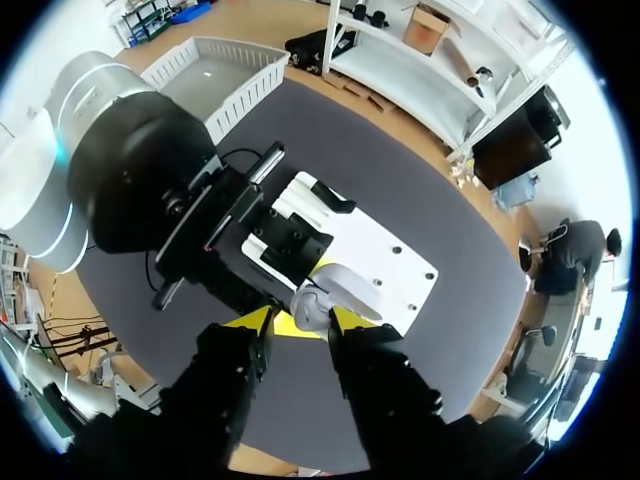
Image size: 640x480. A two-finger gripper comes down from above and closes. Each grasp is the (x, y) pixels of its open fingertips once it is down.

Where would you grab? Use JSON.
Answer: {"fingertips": [[310, 182], [352, 219]]}

